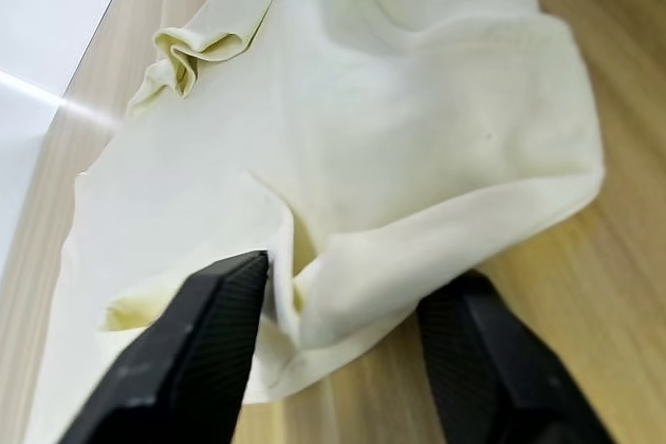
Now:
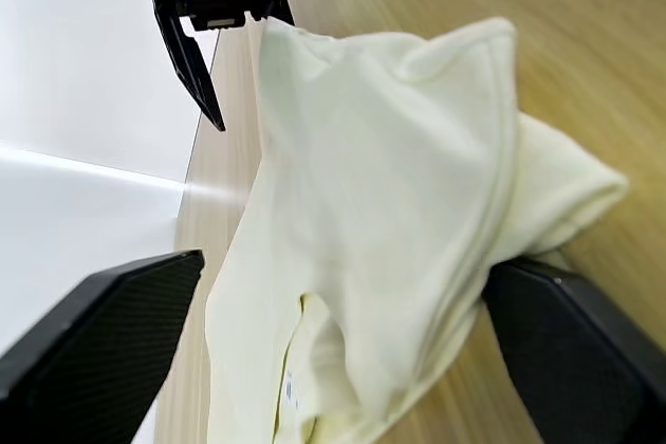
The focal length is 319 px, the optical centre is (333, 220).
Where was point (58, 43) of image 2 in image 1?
out of view
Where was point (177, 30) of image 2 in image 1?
out of view
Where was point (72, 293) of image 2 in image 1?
on the gripper
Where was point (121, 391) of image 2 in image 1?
on the gripper
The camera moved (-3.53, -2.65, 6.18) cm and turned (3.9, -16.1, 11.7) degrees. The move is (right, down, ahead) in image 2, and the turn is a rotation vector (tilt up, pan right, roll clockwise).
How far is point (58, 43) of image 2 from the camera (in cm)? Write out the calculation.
Same point in image 1: out of view, so can't triangulate
Depth ≈ 63.7 cm
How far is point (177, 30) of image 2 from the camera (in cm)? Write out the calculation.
Same point in image 1: out of view, so can't triangulate
Depth ≈ 22.6 cm
